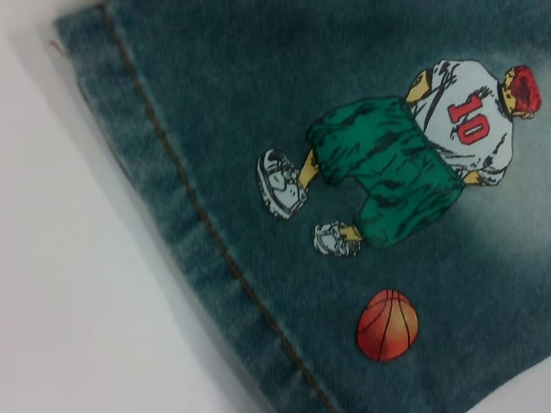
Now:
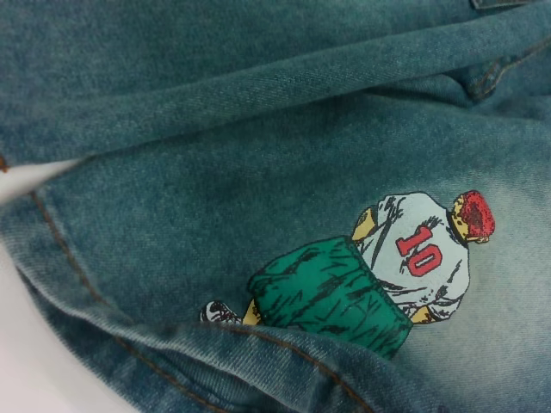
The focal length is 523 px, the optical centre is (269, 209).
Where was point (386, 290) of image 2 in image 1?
[438, 152]
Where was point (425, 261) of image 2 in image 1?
[474, 131]
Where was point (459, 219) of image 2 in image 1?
[508, 92]
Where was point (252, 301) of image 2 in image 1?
[311, 151]
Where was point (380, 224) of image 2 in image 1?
[433, 88]
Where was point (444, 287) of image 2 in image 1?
[490, 158]
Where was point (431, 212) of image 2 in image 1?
[483, 81]
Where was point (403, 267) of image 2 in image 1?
[453, 133]
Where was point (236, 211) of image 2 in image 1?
[296, 57]
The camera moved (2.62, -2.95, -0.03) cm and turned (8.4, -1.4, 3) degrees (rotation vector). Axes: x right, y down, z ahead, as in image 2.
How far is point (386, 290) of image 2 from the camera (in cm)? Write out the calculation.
In image 1: (438, 152)
Lens distortion: small
Without the rotation = (438, 152) rotated by (-8.4, 1.4, -3) degrees = (450, 220)
Shift in y = 220 - 290 = -70 px
Pixels from centre = 220 - 209 = 11 px
Depth = (focal length × move down - pixels from centre × move ahead) / shift = (523 × (-2.95) - 11 × (-0.03)) / (-70) = (-1542.85 - (-0.33)) / (-70) = -1542.52 / (-70) = 22.0 cm
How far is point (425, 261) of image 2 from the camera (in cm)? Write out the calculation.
In image 1: (474, 131)
Lens distortion: small
Without the rotation = (474, 131) rotated by (-8.4, 1.4, -3) degrees = (484, 197)
Shift in y = 197 - 261 = -64 px
Pixels from centre = 197 - 209 = -12 px
Depth = (focal length × move down - pixels from centre × move ahead) / shift = (523 × (-2.95) - (-12) × (-0.03)) / (-64) = (-1542.85 - 0.36) / (-64) = -1543.21 / (-64) = 24.1 cm
